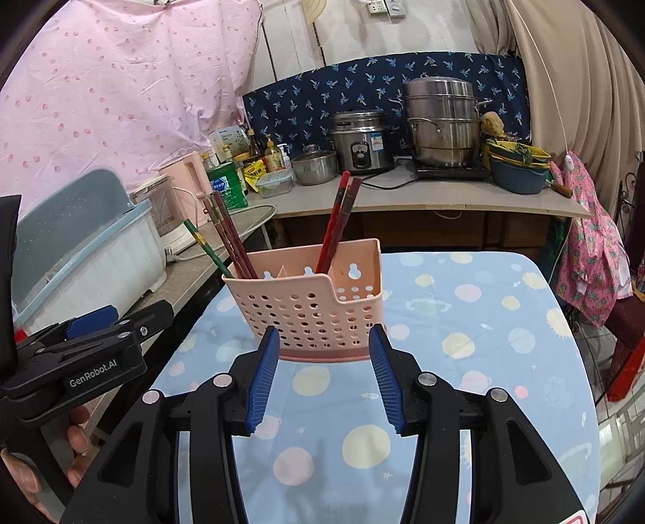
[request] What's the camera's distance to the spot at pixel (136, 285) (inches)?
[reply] Approx. 15.9 in.
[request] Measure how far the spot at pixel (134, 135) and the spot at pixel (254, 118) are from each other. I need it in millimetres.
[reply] Approx. 743 mm.
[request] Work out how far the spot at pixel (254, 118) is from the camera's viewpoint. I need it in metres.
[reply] Approx. 1.143 m.
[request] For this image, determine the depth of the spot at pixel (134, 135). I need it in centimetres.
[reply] Approx. 55.7 cm.
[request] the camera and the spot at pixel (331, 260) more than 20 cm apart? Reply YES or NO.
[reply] YES.
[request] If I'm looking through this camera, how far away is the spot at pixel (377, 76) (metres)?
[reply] Approx. 0.855 m.
